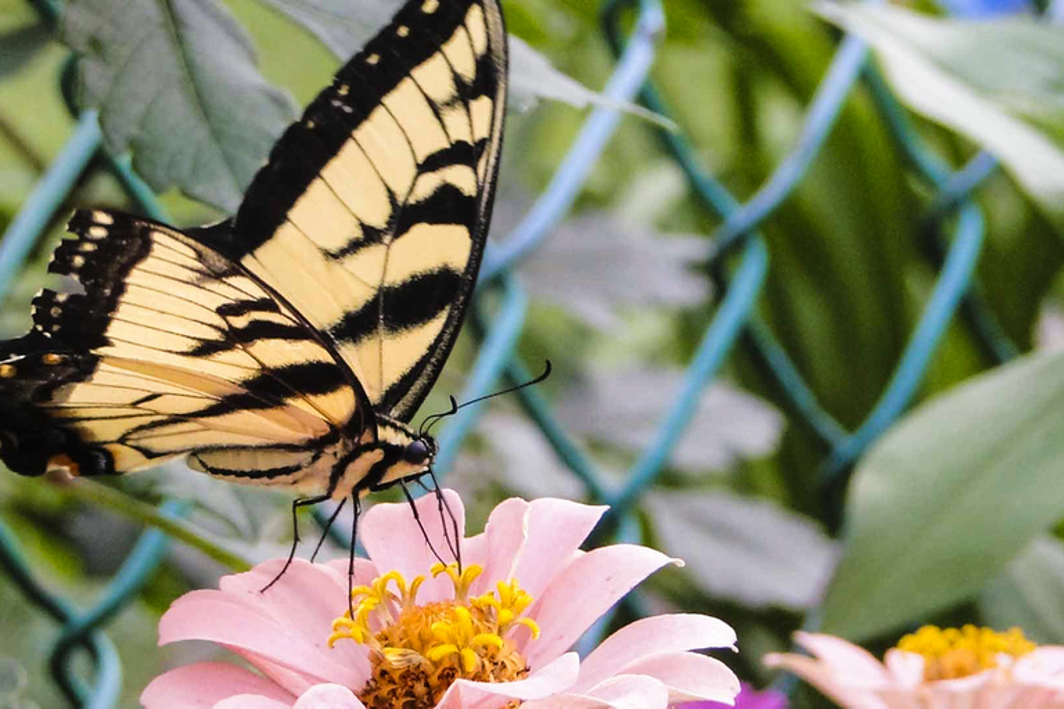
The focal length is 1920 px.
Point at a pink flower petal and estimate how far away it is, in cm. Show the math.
Position in the image: (254, 634)
Opposite edges: (171, 607), (365, 676)
Span in the image = √((365 - 171)² + (676 - 607)²) = 206 px
Real span ≈ 2.2 cm
Distance from the camera = focal length × real span / span in the image = 1920 × 2.2 / 206 = 20.5 cm
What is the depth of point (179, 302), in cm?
23.4
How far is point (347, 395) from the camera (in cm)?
24.1
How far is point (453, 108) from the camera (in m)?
0.235
